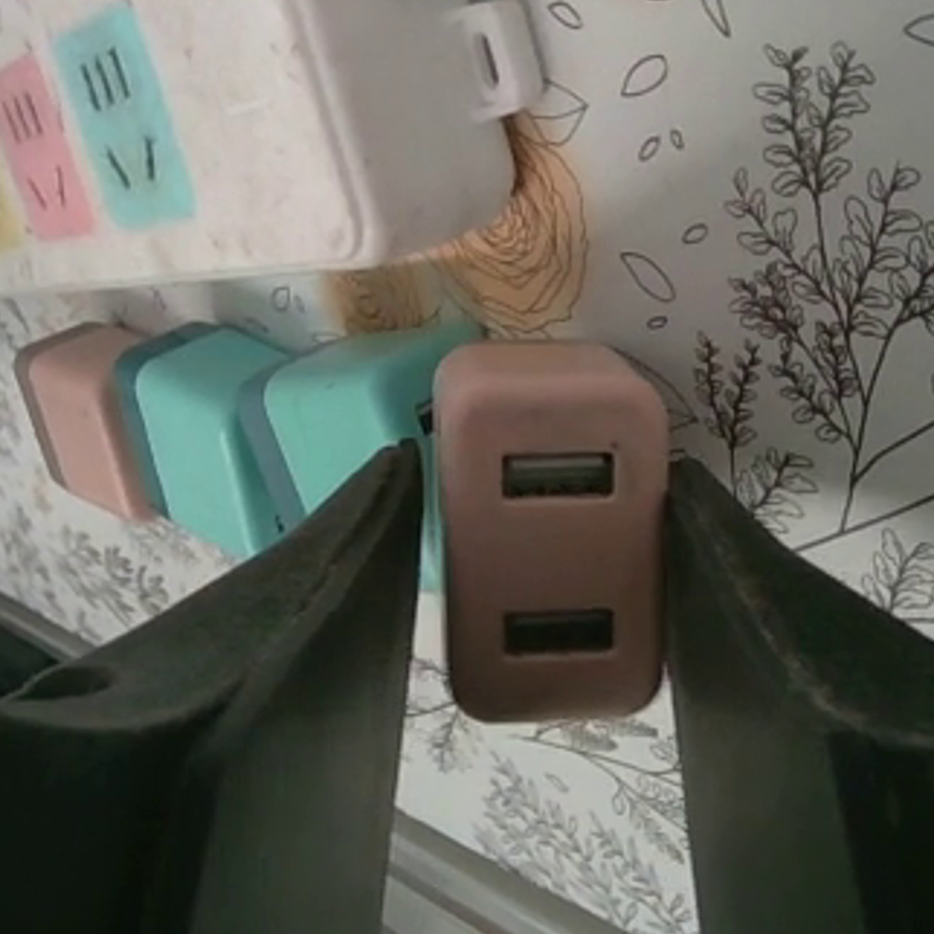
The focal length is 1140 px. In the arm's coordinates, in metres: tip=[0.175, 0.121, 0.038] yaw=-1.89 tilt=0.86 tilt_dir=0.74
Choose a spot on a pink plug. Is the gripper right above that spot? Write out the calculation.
Pink plug: at (546, 578)
Where the gripper would land: (666, 403)
Error right in the picture ≈ 0.017 m (as if seen from straight overhead; perspective puts the point's pixel left of the landing spot)
Error up in the picture ≈ 0.002 m
Picture right, in the arm's axes = (cos(yaw), sin(yaw)) = (cos(-1.89), sin(-1.89)) = (-0.314, -0.949)
Picture up, in the arm's axes = (-sin(yaw), cos(yaw)) = (0.949, -0.314)
Move = error right × picture right + error up × picture up = 0.017 × (-0.314, -0.949) + 0.002 × (0.949, -0.314) = (-0.003, -0.017) m
Goal = tip + move = (0.175, 0.121) + (-0.003, -0.017) = (0.172, 0.104) m
Length of the move = √((-0.003)² + (-0.017)²) = 0.017 m
Lined up (within 0.02 m)? 0.017 < 0.02, so yes
